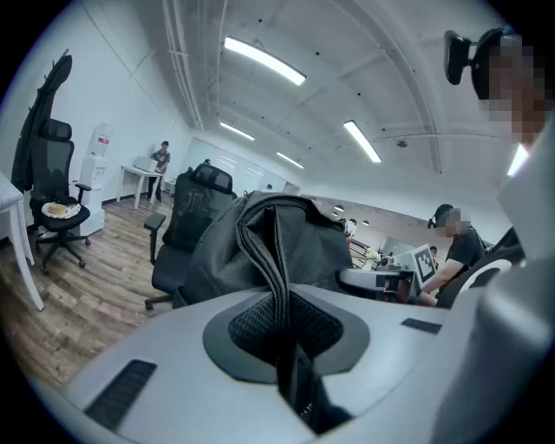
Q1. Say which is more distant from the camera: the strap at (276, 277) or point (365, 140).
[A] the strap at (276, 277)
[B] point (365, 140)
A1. [B] point (365, 140)

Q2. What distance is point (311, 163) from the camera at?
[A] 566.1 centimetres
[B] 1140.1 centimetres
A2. [A] 566.1 centimetres

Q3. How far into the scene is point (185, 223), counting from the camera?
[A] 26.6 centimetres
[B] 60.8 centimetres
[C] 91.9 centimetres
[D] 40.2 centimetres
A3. [C] 91.9 centimetres

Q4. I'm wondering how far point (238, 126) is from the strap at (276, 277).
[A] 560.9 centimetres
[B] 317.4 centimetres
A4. [A] 560.9 centimetres

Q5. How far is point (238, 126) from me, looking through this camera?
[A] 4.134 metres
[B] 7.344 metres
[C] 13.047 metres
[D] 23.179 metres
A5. [A] 4.134 metres

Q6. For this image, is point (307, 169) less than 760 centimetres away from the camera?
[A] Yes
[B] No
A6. [A] Yes

